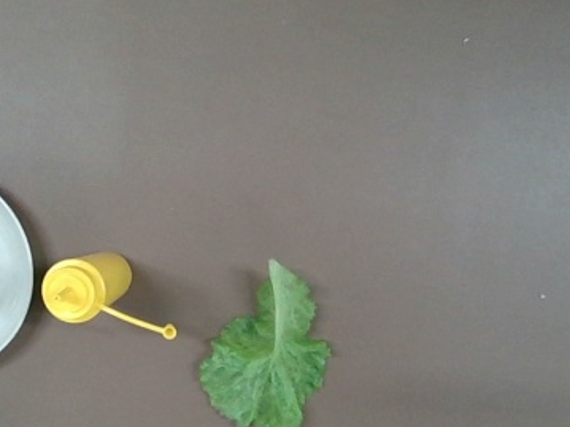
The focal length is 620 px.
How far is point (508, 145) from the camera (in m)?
0.566
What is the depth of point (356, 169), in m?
0.573
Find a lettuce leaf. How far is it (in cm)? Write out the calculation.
Pixel: (265, 357)
Edge pixels: (232, 420), (313, 299)
Apparent size = √((313 − 232)² + (420 − 299)²) = 146 px
True size ≈ 14.2 cm
Distance from the camera = focal length × true size / apparent size = 620 × 14.2 / 146 = 60.3 cm
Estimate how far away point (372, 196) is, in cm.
57.6
